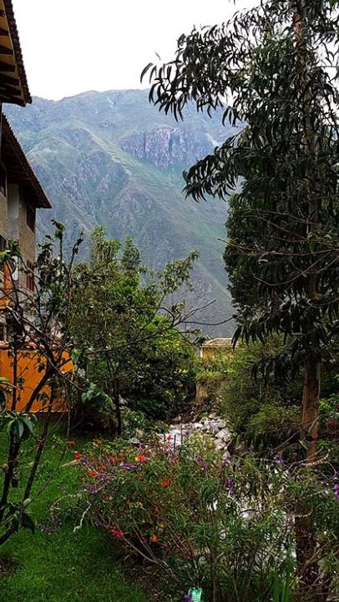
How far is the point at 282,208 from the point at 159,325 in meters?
9.26

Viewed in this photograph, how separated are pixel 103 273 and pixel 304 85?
743 centimetres

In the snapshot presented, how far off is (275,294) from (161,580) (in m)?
2.57

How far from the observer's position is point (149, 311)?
14.5m

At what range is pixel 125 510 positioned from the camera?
536 centimetres

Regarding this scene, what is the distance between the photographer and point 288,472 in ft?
14.8

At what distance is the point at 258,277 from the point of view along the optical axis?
5197 millimetres

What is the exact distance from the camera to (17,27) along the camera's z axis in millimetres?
12513

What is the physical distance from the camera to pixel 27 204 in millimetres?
22864

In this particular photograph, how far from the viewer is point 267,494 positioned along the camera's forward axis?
4.30 metres

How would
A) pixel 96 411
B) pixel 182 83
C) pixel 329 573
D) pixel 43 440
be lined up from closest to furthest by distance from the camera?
pixel 329 573
pixel 43 440
pixel 182 83
pixel 96 411

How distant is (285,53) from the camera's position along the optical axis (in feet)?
16.9

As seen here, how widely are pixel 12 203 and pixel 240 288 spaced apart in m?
8.13

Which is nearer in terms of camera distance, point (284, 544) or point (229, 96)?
point (284, 544)

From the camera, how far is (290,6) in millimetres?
5470

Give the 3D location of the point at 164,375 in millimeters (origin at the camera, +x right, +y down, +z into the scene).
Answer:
(-143, 1969, 15580)

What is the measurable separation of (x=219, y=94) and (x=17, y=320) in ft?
9.74

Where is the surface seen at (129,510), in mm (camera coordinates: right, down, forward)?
(-365, 1897, 5264)

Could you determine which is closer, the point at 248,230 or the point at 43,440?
the point at 43,440

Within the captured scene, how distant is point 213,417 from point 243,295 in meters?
3.75

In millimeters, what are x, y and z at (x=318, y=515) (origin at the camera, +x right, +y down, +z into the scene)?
(1018, 1468, 4006)

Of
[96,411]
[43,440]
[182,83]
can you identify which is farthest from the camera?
[96,411]

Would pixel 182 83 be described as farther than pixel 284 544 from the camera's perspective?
Yes
